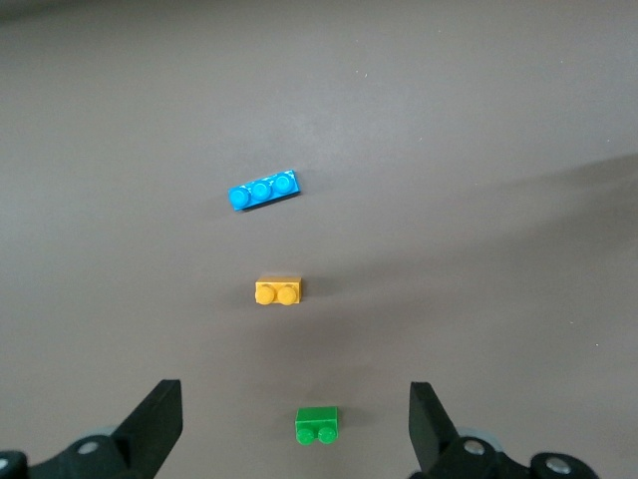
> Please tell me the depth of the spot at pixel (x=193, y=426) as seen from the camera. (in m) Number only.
0.623
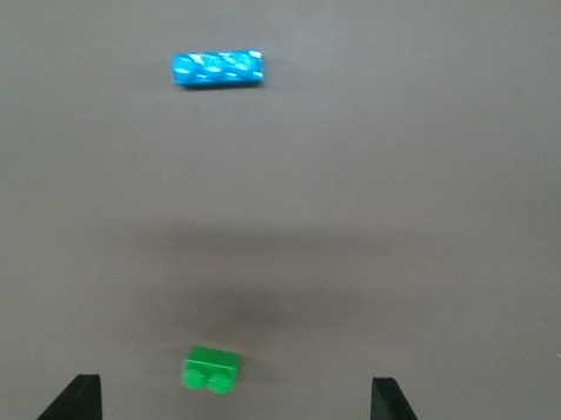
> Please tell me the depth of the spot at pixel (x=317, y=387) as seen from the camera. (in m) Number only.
0.601
